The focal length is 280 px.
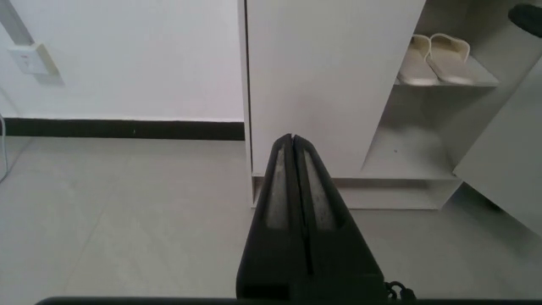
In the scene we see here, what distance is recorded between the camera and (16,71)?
0.770 metres

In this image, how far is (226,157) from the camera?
876 millimetres

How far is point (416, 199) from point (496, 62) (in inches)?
14.80

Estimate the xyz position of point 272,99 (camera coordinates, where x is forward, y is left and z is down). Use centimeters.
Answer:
(48.5, -0.4, -9.7)

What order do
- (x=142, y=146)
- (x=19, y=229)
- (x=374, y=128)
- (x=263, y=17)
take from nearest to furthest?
(x=263, y=17) < (x=374, y=128) < (x=19, y=229) < (x=142, y=146)

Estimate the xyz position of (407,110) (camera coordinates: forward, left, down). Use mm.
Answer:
(826, -410, -134)

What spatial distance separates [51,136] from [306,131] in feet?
2.930

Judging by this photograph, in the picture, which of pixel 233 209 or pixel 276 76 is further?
pixel 233 209

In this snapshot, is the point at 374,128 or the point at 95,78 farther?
the point at 95,78

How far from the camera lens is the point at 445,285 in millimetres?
633

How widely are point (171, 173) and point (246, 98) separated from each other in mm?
460

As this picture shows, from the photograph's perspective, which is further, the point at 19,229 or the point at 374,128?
the point at 19,229

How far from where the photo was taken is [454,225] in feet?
2.413

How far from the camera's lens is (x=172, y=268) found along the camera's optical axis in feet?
2.101

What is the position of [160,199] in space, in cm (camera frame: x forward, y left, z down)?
(76.7, 30.2, 12.2)

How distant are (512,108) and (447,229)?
1.165 feet

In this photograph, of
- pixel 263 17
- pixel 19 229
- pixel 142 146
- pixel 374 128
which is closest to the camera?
pixel 263 17

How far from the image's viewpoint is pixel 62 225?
0.710 m

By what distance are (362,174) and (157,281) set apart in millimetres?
527

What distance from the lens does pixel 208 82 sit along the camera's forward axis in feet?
2.581

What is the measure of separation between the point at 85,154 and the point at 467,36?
110.7 centimetres

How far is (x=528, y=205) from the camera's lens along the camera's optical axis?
0.543 m

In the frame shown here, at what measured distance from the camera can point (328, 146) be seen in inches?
22.55
